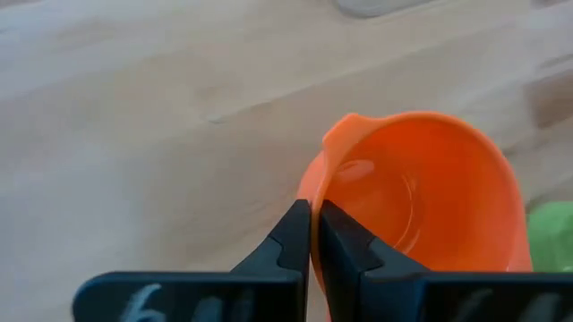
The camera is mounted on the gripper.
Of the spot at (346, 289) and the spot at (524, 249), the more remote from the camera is the spot at (524, 249).
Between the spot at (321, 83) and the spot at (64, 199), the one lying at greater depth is the spot at (321, 83).
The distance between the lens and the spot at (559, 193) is 0.23 m.
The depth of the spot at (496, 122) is 0.22 m.
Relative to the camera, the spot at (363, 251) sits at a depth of 0.07 m.
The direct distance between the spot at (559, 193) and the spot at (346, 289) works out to 0.26 m.
